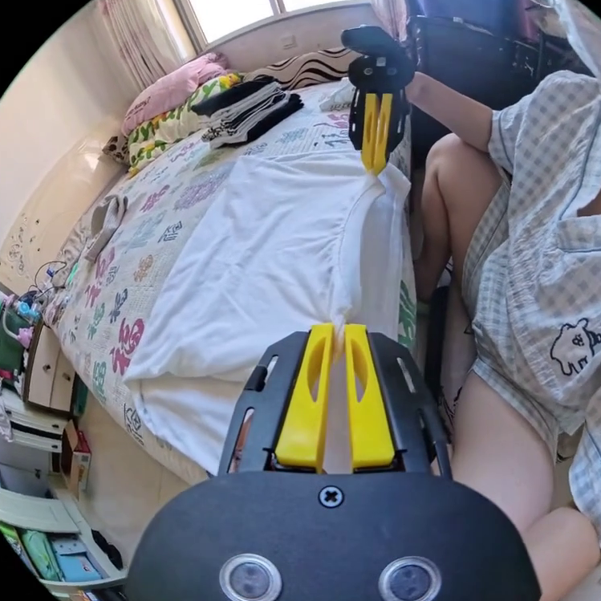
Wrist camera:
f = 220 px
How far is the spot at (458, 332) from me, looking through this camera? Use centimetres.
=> 47.4 cm.
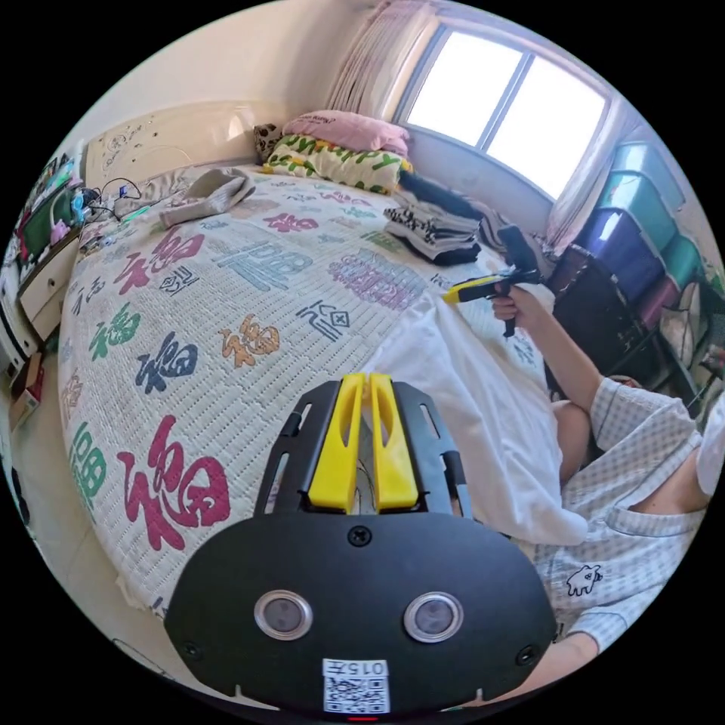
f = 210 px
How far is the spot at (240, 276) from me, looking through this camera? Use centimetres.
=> 27.5 cm.
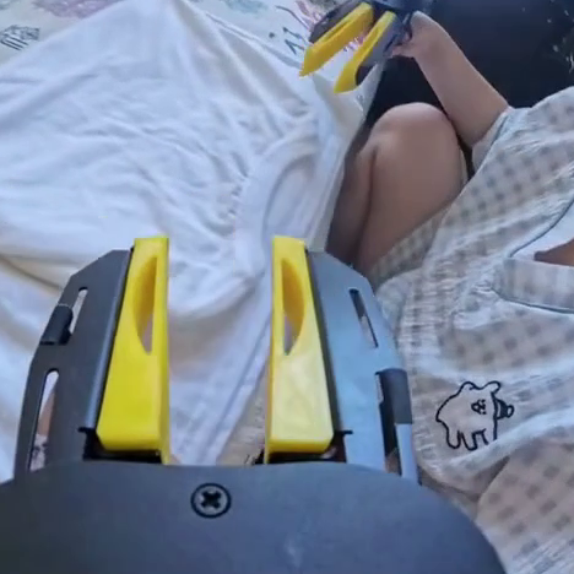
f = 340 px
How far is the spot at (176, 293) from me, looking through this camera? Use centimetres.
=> 23.5 cm.
